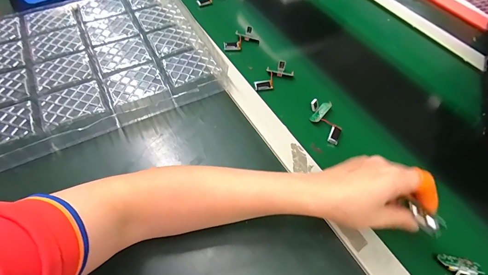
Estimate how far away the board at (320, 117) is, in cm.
43.2
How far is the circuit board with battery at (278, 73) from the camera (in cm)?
48.3
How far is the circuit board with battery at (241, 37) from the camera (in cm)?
53.8
